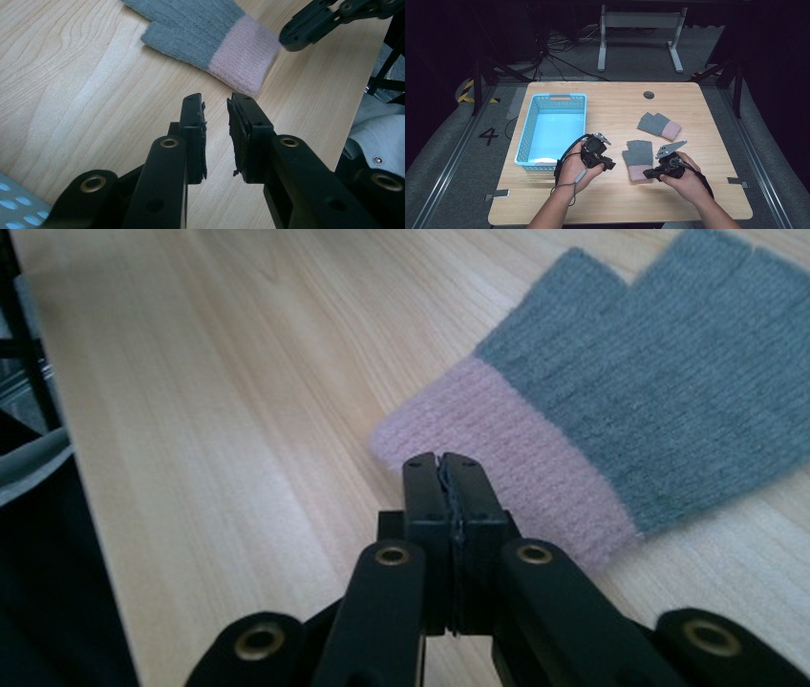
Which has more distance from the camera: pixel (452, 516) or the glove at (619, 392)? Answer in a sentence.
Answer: The glove at (619, 392) is the more distant one.
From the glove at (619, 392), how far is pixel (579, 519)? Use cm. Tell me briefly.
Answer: About 5.9 centimetres apart.
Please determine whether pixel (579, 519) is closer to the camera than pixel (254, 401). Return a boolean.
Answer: true
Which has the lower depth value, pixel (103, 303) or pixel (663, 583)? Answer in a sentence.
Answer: It looks like pixel (663, 583) is nearer.
